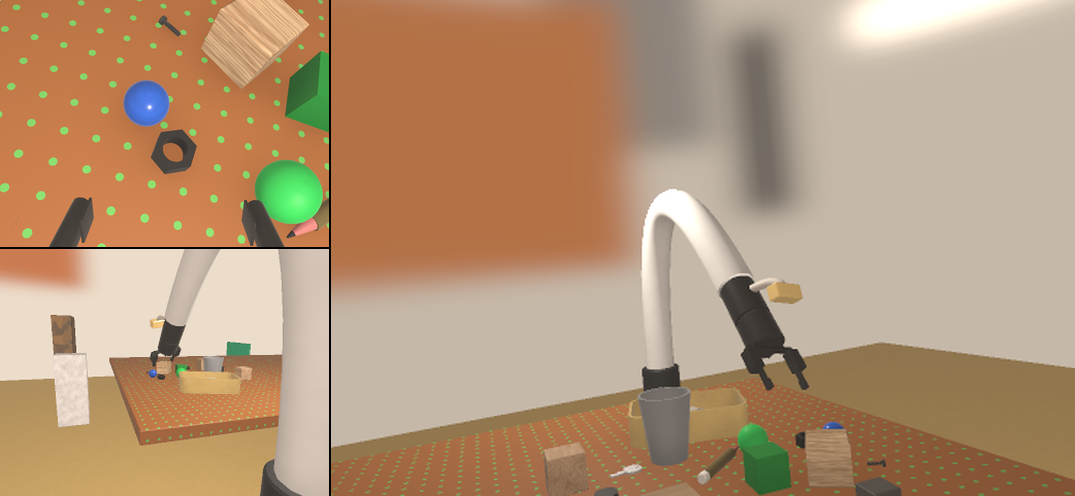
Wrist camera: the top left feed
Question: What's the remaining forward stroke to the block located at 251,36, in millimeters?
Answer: 99 mm

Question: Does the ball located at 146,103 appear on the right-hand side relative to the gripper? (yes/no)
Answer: no

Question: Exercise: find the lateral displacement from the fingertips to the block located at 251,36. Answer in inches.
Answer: right by 2.2 in

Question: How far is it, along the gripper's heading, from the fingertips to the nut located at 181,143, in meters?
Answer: 0.078 m

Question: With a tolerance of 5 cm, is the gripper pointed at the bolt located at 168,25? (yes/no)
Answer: no

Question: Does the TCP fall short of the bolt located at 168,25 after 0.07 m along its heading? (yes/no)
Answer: yes

